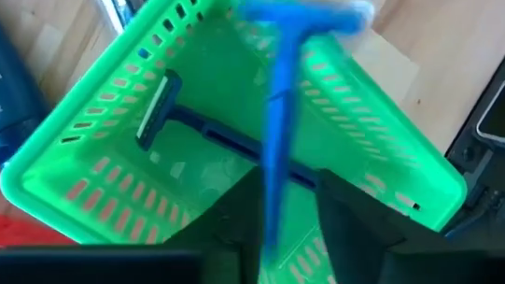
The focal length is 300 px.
Question: Would you be wrong to say the green tray near (102, 151) is in neither the centre nor the left of the picture?
Answer: Yes.

Question: Hit the green tray near (102, 151) from its left side, as seen in the image: would it move toward the picture's middle?
Answer: Yes.

